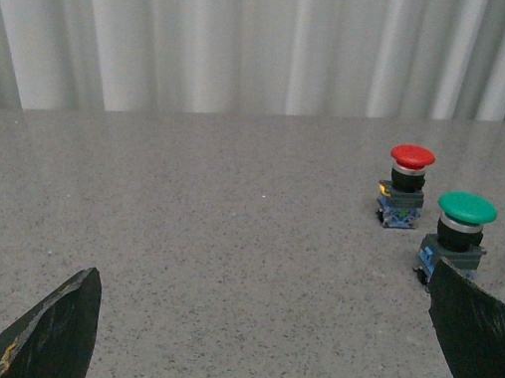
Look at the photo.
Set the gripper width for the green-capped button at <468, 208>: how wide is it? -> About 1.4 in.
